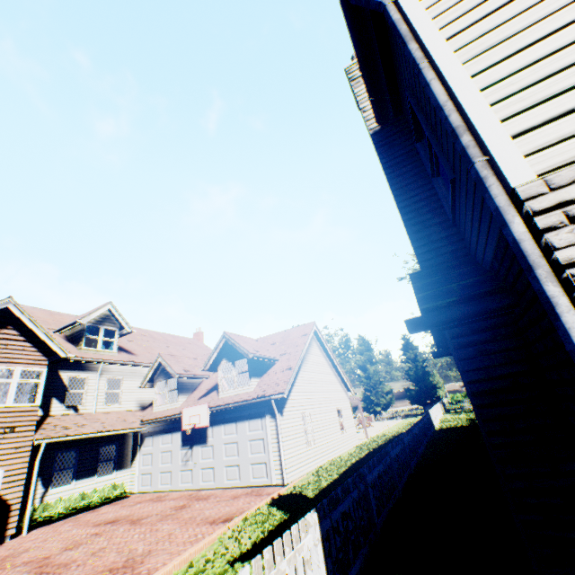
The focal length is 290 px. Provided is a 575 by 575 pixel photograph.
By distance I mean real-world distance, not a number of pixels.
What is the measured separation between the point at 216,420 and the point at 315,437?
5.15 metres

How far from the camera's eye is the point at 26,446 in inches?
464

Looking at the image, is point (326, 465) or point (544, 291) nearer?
point (544, 291)

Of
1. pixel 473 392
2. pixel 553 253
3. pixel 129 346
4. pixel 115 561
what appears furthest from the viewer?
pixel 129 346

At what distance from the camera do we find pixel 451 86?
7.24 ft

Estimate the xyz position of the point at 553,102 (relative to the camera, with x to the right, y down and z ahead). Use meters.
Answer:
(1.70, -1.18, 1.84)

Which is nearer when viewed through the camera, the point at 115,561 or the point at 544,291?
the point at 544,291

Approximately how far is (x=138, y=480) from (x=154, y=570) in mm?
11343

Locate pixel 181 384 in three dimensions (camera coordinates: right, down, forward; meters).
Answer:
(-6.12, 5.60, 16.52)

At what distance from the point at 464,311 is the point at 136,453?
19.3 meters

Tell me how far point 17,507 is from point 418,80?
17.8 m

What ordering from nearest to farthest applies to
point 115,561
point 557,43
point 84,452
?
point 557,43, point 115,561, point 84,452

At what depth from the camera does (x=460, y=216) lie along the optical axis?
138 inches

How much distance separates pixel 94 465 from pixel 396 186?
18667 mm

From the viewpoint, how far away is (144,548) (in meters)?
7.72

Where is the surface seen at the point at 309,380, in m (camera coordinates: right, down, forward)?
(1.26, 5.32, 16.45)

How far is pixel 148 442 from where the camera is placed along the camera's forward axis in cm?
1608

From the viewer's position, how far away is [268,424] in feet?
42.2

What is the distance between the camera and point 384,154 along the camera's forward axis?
480 centimetres

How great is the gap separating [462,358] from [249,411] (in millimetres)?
12226

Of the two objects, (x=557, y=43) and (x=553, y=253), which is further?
(x=557, y=43)

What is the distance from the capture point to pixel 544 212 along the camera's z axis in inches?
66.4

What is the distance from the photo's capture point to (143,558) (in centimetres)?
710
